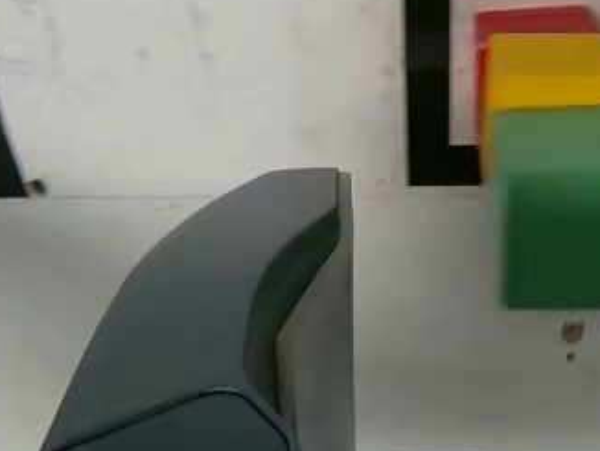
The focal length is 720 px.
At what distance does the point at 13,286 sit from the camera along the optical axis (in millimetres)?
357

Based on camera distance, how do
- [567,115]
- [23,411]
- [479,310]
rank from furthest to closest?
[23,411]
[479,310]
[567,115]

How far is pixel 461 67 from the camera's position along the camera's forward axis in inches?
10.70

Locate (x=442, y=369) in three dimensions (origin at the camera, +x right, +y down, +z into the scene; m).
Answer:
(0.070, 0.070, 0.347)

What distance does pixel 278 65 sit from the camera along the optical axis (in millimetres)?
282

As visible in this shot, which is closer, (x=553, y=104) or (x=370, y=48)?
(x=553, y=104)

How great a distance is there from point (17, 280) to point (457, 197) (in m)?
0.215

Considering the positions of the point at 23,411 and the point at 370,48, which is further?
the point at 23,411

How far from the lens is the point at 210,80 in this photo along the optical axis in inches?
11.38

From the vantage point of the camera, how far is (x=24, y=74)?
30.0 cm

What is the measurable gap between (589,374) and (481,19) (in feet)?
0.592

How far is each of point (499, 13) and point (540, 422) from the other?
8.16 inches

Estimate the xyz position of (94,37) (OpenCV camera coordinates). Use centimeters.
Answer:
(-8.0, -7.3, 28.7)

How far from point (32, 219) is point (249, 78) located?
12.7 centimetres

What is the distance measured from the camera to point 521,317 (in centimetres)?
32.5

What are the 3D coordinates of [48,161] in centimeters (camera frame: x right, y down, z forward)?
(-10.9, -2.8, 31.8)

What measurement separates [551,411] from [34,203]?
10.55 inches

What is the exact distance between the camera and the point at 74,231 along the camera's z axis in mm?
335

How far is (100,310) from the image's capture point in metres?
0.357

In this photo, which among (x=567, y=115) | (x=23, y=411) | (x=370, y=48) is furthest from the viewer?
(x=23, y=411)

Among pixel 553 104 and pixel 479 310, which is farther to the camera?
pixel 479 310

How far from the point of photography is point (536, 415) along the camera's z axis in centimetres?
35.3

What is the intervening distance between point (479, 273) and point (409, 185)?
54mm
